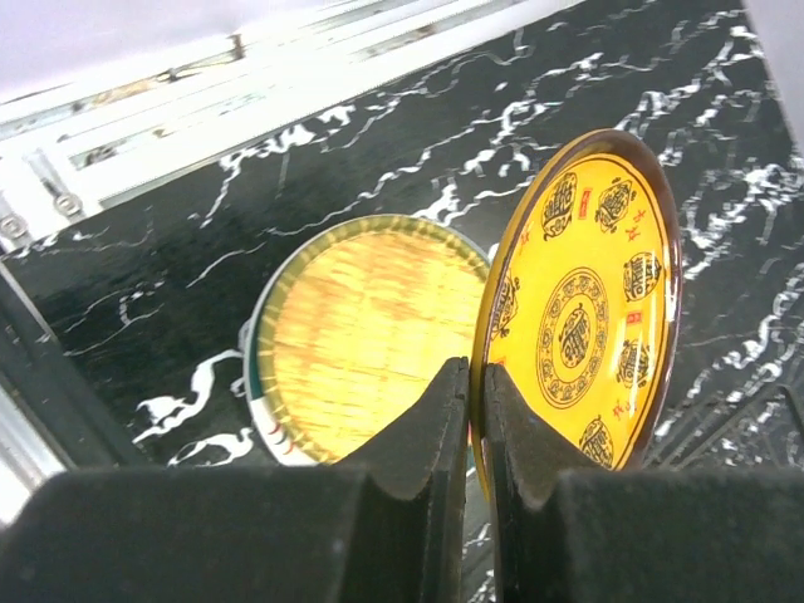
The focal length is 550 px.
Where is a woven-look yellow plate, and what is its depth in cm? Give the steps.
Pixel: (369, 300)
Edge pixels: (265, 406), (458, 235)
Size in the image = √((458 − 265)² + (406 − 235)²) = 258 px
Real size ≈ 17.2 cm
Depth = focal length × real size ÷ size in the image = 550 × 17.2 ÷ 258 = 36.7 cm
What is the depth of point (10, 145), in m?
0.31
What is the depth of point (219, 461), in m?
0.34
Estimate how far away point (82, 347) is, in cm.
31.0
